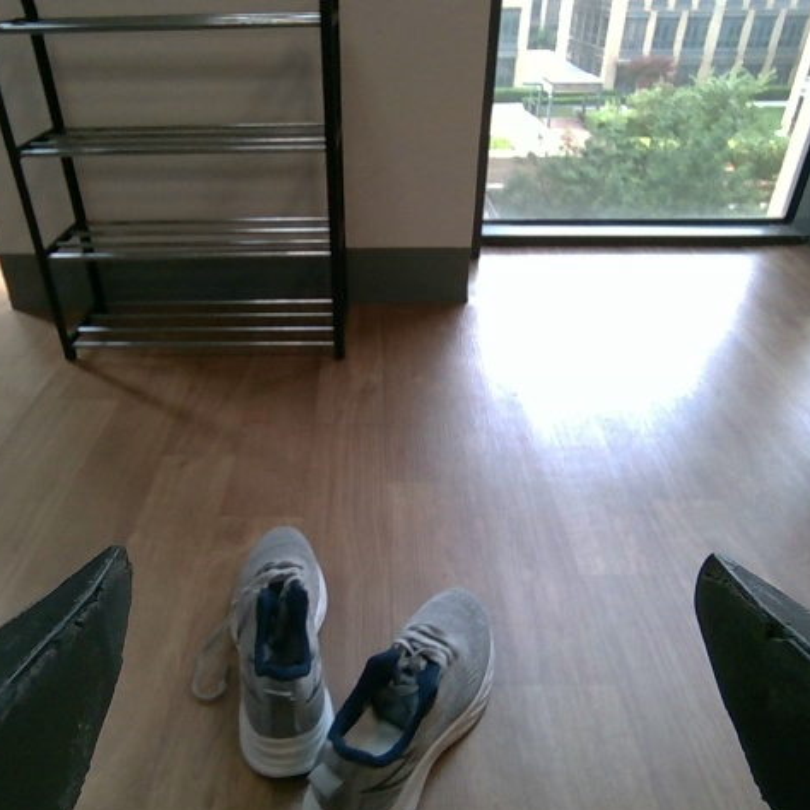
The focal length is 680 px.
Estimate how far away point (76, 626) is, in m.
0.081
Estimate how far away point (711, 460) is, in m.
0.954
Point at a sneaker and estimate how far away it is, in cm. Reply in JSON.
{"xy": [421, 692], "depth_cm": 52.4}
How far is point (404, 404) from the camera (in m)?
1.095
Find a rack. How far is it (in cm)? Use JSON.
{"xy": [110, 248], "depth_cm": 133.1}
